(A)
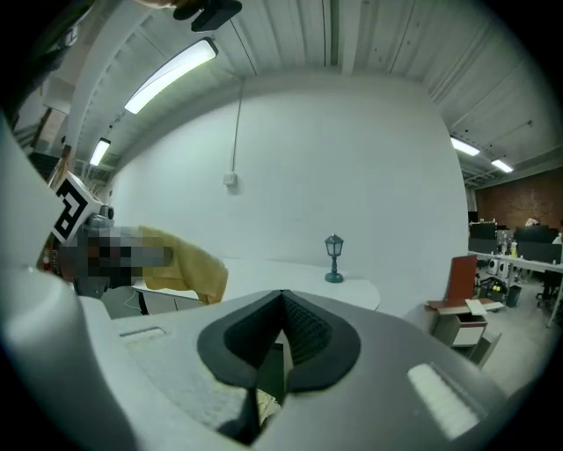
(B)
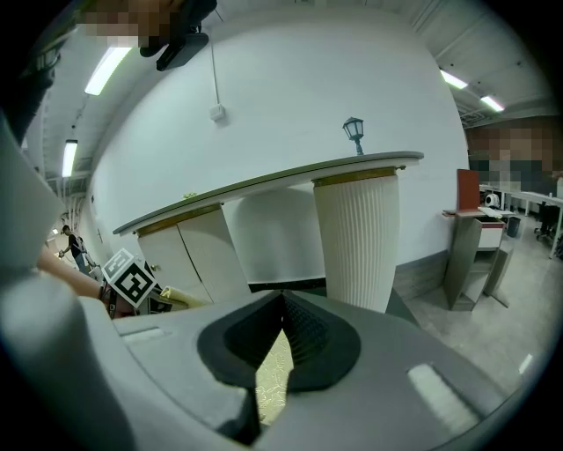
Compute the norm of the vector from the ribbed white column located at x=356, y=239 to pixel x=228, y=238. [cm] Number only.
49.7

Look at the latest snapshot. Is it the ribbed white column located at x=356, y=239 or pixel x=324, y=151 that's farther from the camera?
pixel x=324, y=151

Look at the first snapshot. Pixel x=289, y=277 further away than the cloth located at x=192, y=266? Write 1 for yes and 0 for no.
1

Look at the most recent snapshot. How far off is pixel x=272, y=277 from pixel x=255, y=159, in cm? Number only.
79.2

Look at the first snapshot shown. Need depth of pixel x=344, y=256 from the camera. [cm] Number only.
72.9

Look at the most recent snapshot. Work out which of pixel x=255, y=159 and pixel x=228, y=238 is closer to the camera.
pixel x=228, y=238

